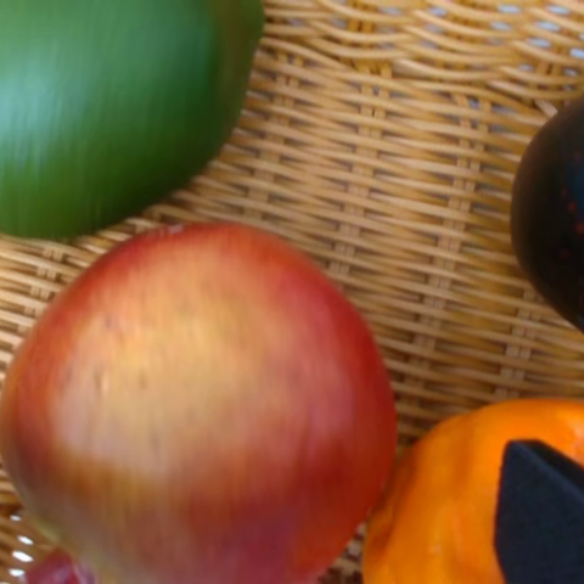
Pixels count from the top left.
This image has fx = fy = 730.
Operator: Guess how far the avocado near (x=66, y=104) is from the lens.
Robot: 15.1 centimeters
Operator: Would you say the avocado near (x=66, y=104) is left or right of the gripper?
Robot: left
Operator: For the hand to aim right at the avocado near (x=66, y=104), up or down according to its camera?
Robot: up
